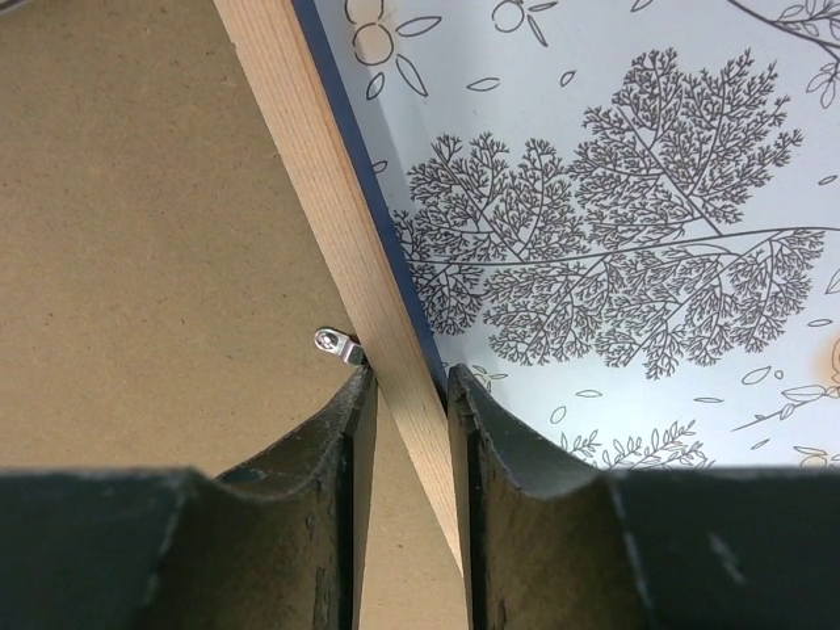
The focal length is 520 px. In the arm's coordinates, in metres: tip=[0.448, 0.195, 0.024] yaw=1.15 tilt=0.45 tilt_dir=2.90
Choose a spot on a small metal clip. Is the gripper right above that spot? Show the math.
Small metal clip: at (334, 341)
Going straight down, the gripper lands at: (410, 377)
Error right in the image ≈ -0.023 m
Error up in the image ≈ 0.009 m
Image right, in the arm's axes = (cos(yaw), sin(yaw)) = (cos(1.15), sin(1.15)) = (0.408, 0.913)
Image up, in the arm's axes = (-sin(yaw), cos(yaw)) = (-0.913, 0.408)
Move = error right * image right + error up * image up = -0.023 * (0.408, 0.913) + 0.009 * (-0.913, 0.408) = (-0.018, -0.017) m
Target = tip + move = (0.448, 0.195) + (-0.018, -0.017) = (0.430, 0.178) m
Length of the move = sqrt((-0.018)^2 + (-0.017)^2) = 0.025 m
Lined up (within 0.02 m)? 0.025 >= 0.02, so no
